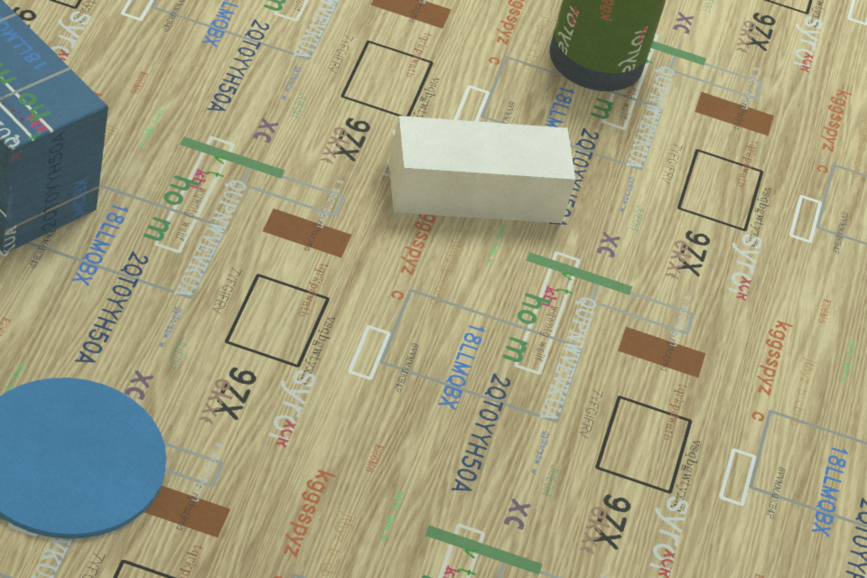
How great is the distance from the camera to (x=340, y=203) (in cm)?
141.7

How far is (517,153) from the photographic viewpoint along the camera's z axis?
1.416 meters

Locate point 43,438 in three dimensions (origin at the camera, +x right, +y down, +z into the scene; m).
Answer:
(-0.193, 0.074, 1.268)

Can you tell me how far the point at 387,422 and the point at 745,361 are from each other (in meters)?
0.208

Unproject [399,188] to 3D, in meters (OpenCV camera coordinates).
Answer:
(-0.019, -0.055, 1.405)

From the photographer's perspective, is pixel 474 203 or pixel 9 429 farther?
pixel 474 203

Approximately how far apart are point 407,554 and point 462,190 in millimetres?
237

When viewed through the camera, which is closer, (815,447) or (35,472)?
(35,472)

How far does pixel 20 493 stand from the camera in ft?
4.079

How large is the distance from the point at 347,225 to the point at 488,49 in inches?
6.98

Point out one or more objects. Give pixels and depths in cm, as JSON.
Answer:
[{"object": "block", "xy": [480, 170], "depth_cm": 140.2}]

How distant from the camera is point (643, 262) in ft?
4.684

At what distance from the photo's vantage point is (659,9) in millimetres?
1484

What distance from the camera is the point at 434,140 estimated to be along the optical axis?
4.631 ft

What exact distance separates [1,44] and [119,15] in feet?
0.515

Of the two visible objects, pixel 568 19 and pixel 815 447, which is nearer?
pixel 815 447

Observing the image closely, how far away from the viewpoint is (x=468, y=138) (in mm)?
1417

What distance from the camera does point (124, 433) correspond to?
50.36 inches
